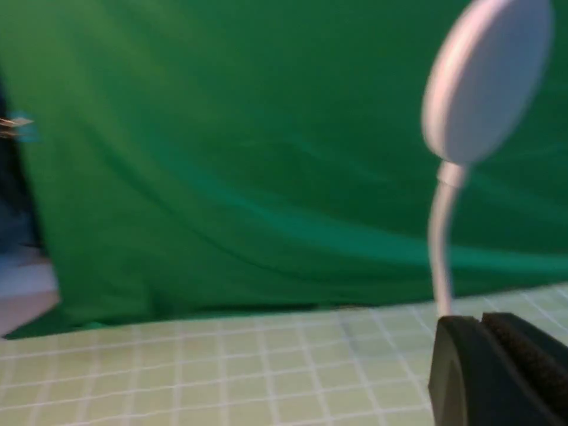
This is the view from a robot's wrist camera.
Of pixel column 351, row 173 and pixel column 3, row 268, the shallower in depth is pixel column 351, row 173.
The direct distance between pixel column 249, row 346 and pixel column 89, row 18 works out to 383 mm.
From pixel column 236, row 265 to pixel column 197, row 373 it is 133 mm.
